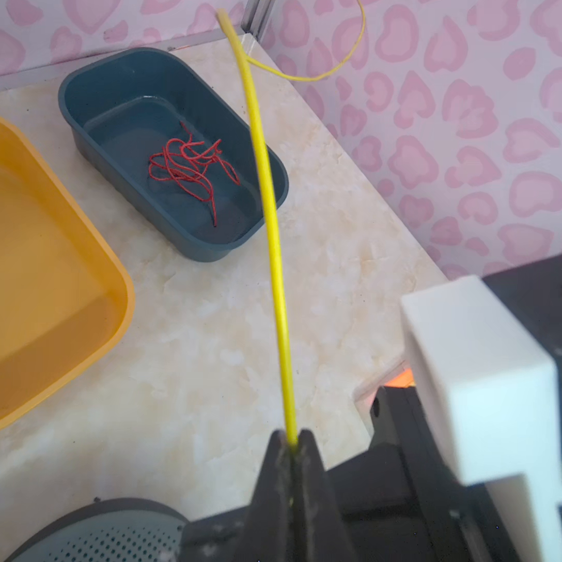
How far away along the pointing direction is the dark grey round perforated disc at (118, 530) from the gripper fingertips? -> 7.4 cm in the pointing direction.
To aim the TCP right at the dark grey round perforated disc at (118, 530), is that up or down in the image? -> Shift down, then it points at the dark grey round perforated disc at (118, 530).
What's the horizontal offset of the dark grey round perforated disc at (118, 530) from the tool tip in this view? -> 11.6 cm left, roughly.
